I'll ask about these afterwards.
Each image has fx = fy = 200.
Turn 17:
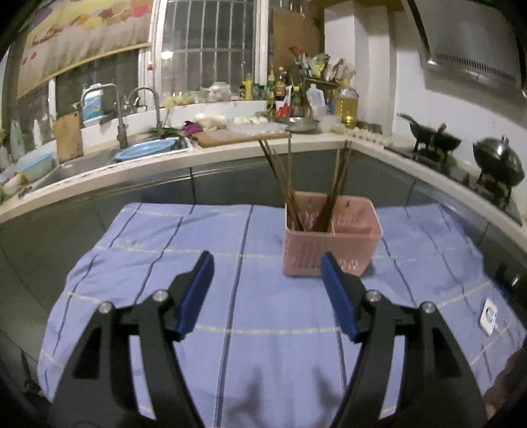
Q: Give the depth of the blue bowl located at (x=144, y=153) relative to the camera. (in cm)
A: 63.2 centimeters.
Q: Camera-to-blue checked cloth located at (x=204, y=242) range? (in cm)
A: 41.0 centimeters.
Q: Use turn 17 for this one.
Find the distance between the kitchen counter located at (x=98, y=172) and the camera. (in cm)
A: 51.3 centimeters.
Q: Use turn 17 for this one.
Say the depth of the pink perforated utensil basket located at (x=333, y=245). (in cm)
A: 30.5 centimeters.
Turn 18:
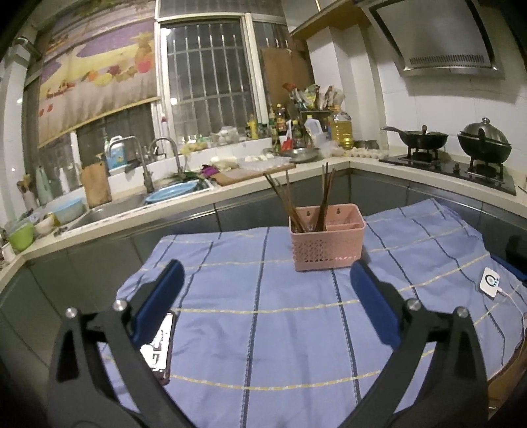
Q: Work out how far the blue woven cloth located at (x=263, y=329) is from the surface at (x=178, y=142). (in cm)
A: 135.2 centimeters.
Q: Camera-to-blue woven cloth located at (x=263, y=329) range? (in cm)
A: 31.7 centimeters.
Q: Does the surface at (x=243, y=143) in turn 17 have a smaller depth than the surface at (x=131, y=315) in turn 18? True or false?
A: False.
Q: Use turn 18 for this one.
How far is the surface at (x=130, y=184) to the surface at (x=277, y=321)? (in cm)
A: 119.7 centimeters.
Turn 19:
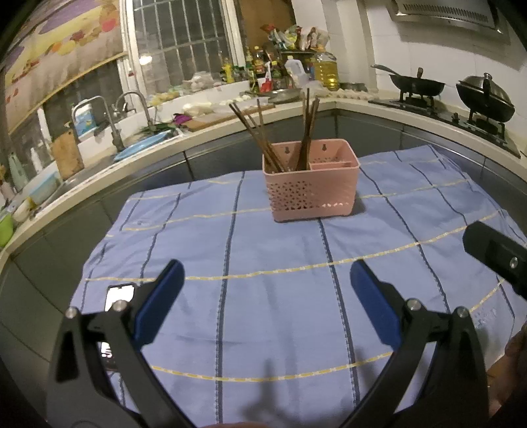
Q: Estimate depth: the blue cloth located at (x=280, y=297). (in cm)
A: 26.4 centimeters.
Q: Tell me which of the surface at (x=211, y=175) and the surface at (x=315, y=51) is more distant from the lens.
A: The surface at (x=315, y=51).
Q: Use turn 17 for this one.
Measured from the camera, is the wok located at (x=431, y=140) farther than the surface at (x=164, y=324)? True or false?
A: True.
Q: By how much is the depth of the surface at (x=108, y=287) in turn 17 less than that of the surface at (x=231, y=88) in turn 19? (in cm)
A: 84.0 centimeters.
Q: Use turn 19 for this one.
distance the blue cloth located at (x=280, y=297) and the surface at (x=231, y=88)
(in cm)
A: 124.0 centimeters.
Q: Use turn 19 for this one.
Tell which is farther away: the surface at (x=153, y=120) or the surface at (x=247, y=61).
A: The surface at (x=247, y=61).
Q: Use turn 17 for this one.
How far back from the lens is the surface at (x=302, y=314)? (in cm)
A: 28.5 centimeters.
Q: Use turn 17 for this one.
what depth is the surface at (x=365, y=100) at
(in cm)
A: 115.0 centimeters.
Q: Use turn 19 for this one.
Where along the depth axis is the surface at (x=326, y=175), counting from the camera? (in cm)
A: 31.9 centimeters.
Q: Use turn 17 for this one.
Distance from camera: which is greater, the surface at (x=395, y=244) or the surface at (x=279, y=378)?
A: The surface at (x=395, y=244).
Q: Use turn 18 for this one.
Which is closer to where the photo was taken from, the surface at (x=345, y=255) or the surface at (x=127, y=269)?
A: The surface at (x=345, y=255).
